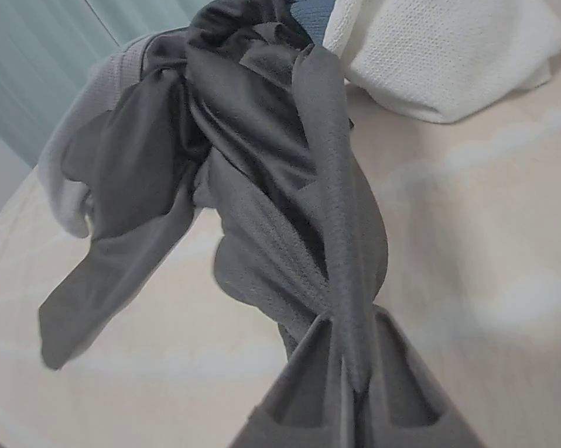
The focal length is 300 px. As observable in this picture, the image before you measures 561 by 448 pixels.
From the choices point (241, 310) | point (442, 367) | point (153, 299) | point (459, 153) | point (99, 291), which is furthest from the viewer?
point (99, 291)

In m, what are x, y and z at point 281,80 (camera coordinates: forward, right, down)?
(0.161, -0.002, -0.081)

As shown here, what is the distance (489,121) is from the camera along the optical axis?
0.406ft

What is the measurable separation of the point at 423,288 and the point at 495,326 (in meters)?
0.030

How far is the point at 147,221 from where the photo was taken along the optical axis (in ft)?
0.752

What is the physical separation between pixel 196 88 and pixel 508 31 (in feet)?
0.625

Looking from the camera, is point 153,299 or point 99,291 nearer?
point 153,299

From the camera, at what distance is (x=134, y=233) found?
23.0cm

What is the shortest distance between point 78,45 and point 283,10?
1805 mm

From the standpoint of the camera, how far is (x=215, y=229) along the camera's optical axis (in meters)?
0.200

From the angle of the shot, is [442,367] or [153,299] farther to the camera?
[153,299]

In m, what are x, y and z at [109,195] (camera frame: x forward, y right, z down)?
(0.214, -0.126, -0.016)

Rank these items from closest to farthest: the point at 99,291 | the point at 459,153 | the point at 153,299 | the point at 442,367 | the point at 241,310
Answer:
the point at 442,367 < the point at 459,153 < the point at 241,310 < the point at 153,299 < the point at 99,291

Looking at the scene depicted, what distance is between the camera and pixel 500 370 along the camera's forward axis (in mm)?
78

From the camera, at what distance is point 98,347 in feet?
0.655

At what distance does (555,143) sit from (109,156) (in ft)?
0.888

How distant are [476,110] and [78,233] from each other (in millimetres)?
354

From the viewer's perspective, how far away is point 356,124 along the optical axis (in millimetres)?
184

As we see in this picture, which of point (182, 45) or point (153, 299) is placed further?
point (182, 45)

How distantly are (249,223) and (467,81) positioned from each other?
0.128 meters

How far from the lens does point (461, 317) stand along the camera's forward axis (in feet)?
0.308

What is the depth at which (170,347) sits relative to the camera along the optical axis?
16.4 cm

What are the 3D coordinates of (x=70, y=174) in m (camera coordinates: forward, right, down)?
(0.254, -0.192, -0.035)
